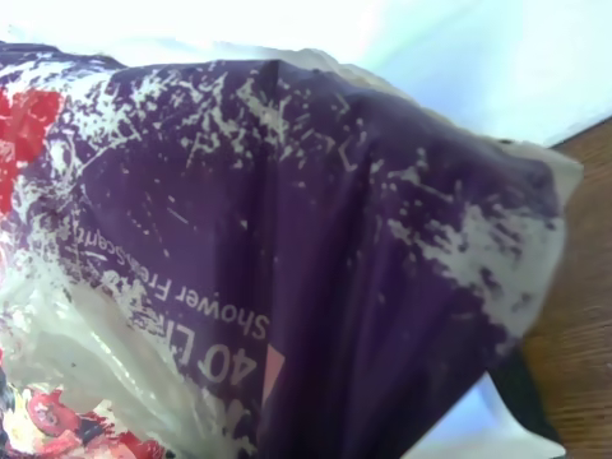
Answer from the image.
Okay, the surface at (604,383) versus the surface at (138,166): which one's closer to the camera?
Answer: The surface at (138,166)
quick q: the surface at (602,60) farther from cam than the surface at (226,152)?
Answer: Yep
Where along the depth axis is the pouch at (251,255), counting from the camera?
Answer: Roughly 6.8cm
Work out which of the surface at (72,333) and the surface at (592,42) is closer to the camera.
Answer: The surface at (72,333)
